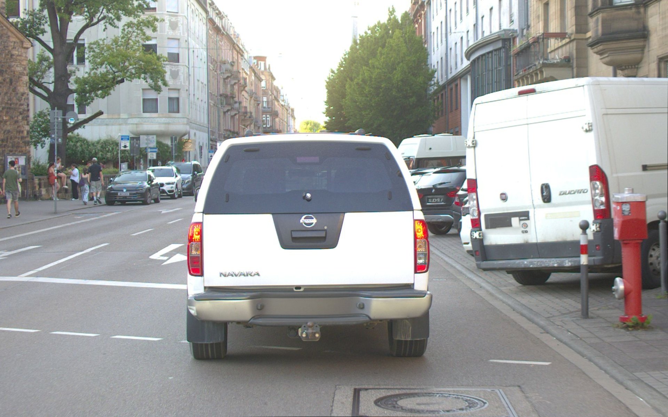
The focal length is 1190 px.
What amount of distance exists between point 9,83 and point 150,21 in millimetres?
23745

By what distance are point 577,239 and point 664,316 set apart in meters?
2.15

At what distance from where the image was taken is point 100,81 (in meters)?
69.7

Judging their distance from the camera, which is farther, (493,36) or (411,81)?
(411,81)

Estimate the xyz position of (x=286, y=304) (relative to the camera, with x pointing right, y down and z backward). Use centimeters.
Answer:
(-30, 68, -811)

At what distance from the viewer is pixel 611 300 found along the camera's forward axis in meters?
13.0

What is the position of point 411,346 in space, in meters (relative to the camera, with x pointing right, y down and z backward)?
(0.59, 1.04, -8.78)

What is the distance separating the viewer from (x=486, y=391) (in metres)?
8.08

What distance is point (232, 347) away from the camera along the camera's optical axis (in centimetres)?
947

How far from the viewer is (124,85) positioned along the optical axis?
7101 centimetres

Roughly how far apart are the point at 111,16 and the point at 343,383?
69.4 meters

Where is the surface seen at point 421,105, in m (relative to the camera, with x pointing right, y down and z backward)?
(5.99, -6.57, -79.62)

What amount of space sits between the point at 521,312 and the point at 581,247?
50.9 inches

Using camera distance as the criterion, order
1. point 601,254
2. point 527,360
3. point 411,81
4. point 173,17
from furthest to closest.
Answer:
1. point 411,81
2. point 173,17
3. point 601,254
4. point 527,360

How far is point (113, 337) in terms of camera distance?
1077 centimetres

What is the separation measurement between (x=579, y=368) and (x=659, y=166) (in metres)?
5.23

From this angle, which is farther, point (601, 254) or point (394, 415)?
point (601, 254)

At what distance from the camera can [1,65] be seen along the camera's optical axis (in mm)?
49869

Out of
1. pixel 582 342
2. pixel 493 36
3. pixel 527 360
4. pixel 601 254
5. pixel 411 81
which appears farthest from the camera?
pixel 411 81

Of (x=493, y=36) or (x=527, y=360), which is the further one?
(x=493, y=36)

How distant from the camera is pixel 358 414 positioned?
730 cm

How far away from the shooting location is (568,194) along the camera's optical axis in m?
13.5

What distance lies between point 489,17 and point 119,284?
55632 millimetres
